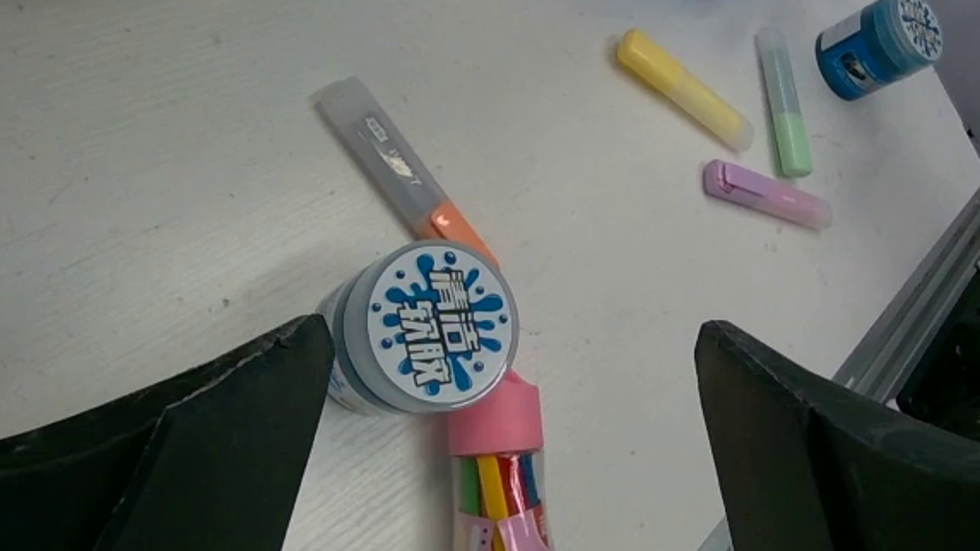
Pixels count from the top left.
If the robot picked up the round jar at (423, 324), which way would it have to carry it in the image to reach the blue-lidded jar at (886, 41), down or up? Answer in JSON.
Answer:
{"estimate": "up"}
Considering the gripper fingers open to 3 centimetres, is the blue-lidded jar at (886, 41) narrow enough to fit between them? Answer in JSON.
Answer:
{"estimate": false}
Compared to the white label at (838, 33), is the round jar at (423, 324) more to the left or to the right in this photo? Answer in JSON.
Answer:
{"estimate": "left"}
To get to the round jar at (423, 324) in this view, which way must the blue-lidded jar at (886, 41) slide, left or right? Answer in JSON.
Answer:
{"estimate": "left"}
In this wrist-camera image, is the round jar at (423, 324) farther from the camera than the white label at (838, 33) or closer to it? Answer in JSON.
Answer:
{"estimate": "closer"}
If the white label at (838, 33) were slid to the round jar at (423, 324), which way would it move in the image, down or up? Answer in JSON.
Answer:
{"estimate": "down"}
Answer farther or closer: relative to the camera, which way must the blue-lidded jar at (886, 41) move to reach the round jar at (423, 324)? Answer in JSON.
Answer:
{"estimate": "closer"}
